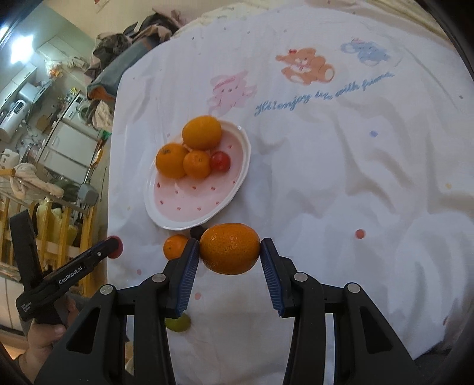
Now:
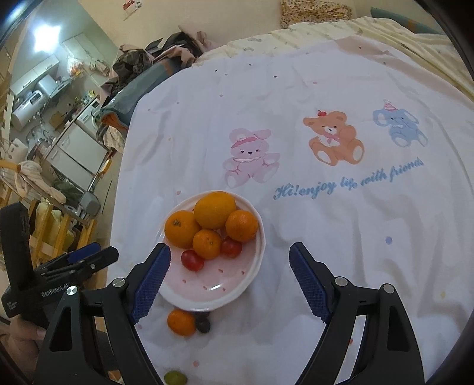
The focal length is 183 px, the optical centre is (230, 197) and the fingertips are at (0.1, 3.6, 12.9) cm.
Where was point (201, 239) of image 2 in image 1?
[190, 157]
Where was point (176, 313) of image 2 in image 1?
[171, 239]
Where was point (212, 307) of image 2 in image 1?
[205, 218]
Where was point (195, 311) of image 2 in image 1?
[189, 229]
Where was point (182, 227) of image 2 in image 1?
[171, 153]
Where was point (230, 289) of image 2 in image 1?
[221, 200]
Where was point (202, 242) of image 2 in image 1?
[191, 160]
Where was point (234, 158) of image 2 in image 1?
[216, 96]
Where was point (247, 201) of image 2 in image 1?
[230, 122]
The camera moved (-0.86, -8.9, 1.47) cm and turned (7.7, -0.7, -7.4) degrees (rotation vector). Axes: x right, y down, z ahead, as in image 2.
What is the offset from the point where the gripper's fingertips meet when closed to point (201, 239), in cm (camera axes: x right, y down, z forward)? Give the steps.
In image 1: (190, 157)
Lens distortion: small
Corrected for the turn = (190, 157) rotated by (-7.7, 0.7, 7.4) degrees = (197, 178)
Shift in y = 178 − 239 = -61 px
Pixels from centre = 178 − 197 = -19 px
Depth = (focal length × move down − pixels from centre × move ahead) / shift = (183 × (-8.9) − (-19) × 1.47) / (-61) = (-1628.7 − (-27.93)) / (-61) = -1600.77 / (-61) = 26.2 cm
Right of the camera ≈ -4.2 cm
Down from the camera ≈ 6.2 cm
From the fingertips = (right, down, depth) − fingertips = (-4.2, 6.2, 26.2) − (0.1, 3.6, 12.9) = (-4.3, 2.6, 13.3) cm
Between the fingers? no
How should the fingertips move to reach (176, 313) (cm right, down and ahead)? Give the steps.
In image 1: (171, 239)
Lens distortion: too large to triangulate
Depth ≈ 21.5 cm
Right of the camera ≈ -7.7 cm
Down from the camera ≈ 16.6 cm
From the fingertips = (right, down, depth) − fingertips = (-7.7, 16.6, 21.5) − (0.1, 3.6, 12.9) = (-7.8, 13.0, 8.6) cm
Between the fingers? no
